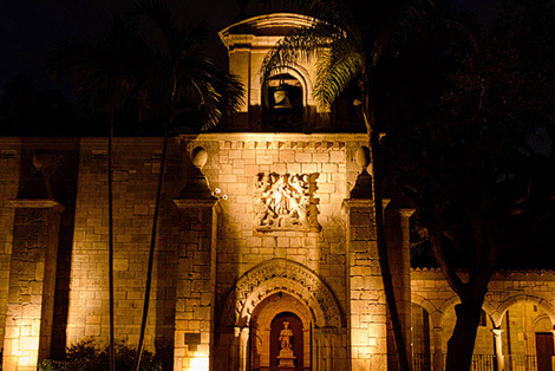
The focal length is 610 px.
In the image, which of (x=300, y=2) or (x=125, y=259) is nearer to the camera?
(x=300, y=2)

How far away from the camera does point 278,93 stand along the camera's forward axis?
56.0ft

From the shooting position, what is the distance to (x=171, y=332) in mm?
15947

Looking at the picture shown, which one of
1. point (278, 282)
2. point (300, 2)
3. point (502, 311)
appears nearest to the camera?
point (300, 2)

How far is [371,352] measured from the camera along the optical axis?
14471 mm

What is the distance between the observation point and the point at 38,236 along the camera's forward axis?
15.4 metres

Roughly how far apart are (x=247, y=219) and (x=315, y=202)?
1.84m

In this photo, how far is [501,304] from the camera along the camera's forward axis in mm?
21514

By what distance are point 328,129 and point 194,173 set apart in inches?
148

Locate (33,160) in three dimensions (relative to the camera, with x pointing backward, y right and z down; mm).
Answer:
(-16093, -6434, -672)

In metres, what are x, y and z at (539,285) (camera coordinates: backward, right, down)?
(-21.49, 9.08, 3.46)

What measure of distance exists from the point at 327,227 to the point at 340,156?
75.2 inches

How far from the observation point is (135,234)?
1655 cm

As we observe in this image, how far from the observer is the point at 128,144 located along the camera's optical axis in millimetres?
17070

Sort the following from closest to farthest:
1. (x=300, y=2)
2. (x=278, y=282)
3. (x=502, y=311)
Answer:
(x=300, y=2), (x=278, y=282), (x=502, y=311)

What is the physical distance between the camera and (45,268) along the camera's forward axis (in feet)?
50.5

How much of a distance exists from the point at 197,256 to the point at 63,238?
426 cm

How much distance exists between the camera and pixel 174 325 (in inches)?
623

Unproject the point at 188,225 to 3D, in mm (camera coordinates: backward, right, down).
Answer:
(-14972, -2180, 965)

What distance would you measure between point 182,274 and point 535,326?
1640 cm

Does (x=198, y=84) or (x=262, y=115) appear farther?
(x=262, y=115)

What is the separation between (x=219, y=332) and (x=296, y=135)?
5418mm

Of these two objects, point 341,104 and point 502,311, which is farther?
point 502,311
